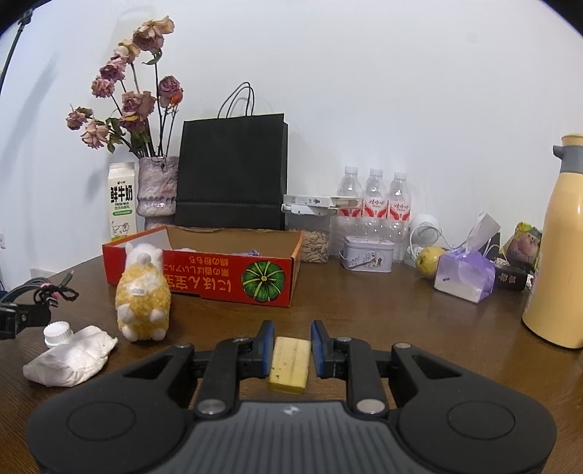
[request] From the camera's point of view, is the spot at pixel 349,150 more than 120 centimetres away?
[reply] No.
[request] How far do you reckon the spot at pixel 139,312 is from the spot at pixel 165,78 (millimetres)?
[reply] 528
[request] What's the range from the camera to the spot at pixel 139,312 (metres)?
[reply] 0.206
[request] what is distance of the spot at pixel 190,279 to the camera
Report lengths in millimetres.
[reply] 372
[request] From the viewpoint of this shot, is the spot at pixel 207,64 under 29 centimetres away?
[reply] No.
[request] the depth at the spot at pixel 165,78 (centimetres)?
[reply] 44.4
